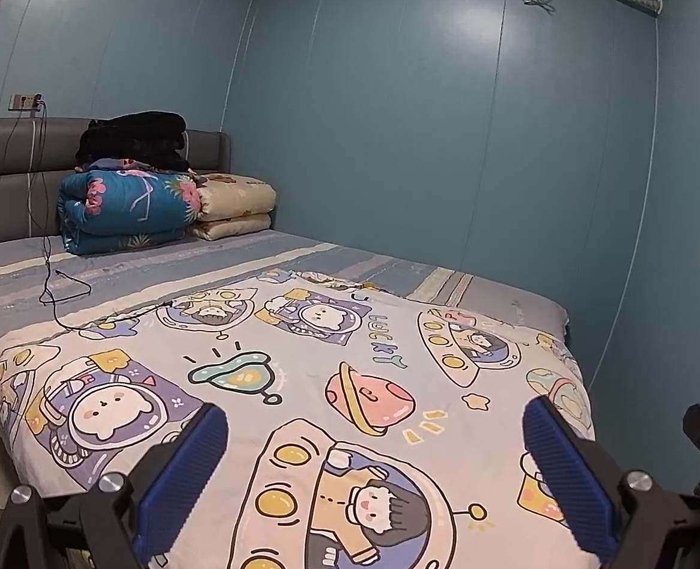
> Determine whether point column 231, row 38 is positioned at a distance of less than 300 cm from the camera. Yes or no?
Yes.
> Could you figure out which of point column 356, row 411 and point column 163, row 324 is farther away?
Point column 163, row 324.
> Point column 207, row 219 further away than point column 401, row 542? Yes or no?
Yes.
> between point column 554, row 397 and point column 279, row 536 which is further from camera
Point column 554, row 397.
